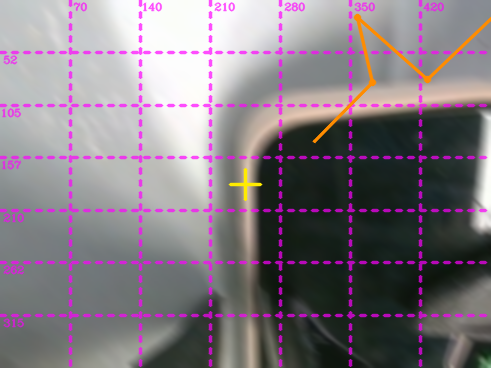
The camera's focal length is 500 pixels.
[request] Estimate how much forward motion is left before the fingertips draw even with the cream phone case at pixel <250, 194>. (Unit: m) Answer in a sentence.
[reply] The fingertips would draw level with the cream phone case at pixel <250, 194> after a forward move of 0.008 m.
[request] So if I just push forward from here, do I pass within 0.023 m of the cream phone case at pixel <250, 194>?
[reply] no
